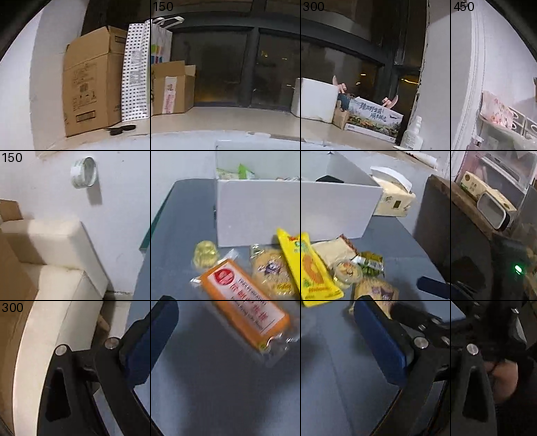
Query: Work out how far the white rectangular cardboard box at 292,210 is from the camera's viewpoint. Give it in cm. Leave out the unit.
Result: 32.1
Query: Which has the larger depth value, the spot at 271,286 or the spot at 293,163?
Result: spot at 293,163
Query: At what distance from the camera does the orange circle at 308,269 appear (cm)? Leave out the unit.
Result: 28.0
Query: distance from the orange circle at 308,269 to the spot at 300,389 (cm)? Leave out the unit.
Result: 15.7
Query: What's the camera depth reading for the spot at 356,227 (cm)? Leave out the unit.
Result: 38.3
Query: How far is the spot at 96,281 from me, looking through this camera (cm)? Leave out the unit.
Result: 58.6
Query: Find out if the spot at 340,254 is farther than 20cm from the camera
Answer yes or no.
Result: Yes.
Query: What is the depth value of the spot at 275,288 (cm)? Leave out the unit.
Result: 26.7
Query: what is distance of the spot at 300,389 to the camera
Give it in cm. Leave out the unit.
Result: 17.1
